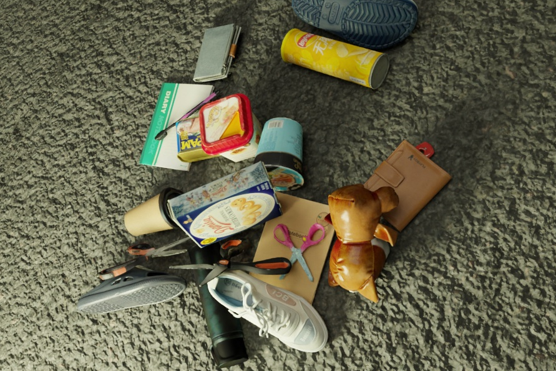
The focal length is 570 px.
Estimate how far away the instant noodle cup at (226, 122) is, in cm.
118.5
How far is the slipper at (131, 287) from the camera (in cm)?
122.5
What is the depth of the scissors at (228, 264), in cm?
106.1
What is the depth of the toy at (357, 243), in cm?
99.6
